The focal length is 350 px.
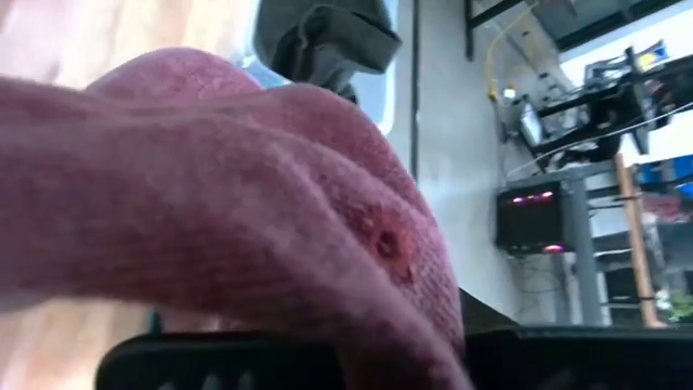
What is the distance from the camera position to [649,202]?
99.27 inches

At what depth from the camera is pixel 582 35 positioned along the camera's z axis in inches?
160.71

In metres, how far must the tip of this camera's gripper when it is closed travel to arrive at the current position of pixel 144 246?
0.07

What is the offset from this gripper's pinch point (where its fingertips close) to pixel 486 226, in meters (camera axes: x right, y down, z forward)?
(0.961, 0.209, 2.477)

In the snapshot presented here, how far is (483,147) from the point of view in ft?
9.13

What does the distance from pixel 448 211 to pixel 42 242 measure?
232.1 centimetres

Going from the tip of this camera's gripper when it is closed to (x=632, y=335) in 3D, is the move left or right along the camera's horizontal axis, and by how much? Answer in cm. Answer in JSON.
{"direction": "right", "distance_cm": 1.8}

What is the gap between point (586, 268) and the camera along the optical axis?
7.608ft

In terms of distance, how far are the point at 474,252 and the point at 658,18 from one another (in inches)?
135.85

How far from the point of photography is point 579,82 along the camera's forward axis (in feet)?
12.71

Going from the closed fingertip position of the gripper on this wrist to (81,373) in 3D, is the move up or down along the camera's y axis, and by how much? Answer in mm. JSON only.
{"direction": "down", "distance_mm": 131}

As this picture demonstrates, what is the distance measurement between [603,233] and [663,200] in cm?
48.5

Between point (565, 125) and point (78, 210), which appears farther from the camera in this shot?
point (565, 125)

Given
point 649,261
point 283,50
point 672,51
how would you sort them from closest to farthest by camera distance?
1. point 283,50
2. point 649,261
3. point 672,51

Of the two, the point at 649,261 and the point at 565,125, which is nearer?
the point at 649,261

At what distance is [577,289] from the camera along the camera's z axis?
2363 millimetres

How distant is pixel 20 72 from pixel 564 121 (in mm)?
3900

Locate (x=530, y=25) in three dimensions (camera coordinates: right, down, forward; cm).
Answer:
(198.5, -192.2, 395.9)

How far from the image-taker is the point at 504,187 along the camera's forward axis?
9.443 ft

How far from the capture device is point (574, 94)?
3.43 m

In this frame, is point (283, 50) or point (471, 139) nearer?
point (283, 50)

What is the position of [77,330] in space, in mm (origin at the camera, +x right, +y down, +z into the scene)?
(-235, 115, 297)

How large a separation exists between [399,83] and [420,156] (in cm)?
46.0

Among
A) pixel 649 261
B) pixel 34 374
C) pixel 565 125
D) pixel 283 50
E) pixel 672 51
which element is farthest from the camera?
pixel 565 125

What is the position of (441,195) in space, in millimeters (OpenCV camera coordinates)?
(556, -2, 2258)

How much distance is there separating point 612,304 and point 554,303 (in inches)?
18.21

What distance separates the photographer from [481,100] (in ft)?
9.58
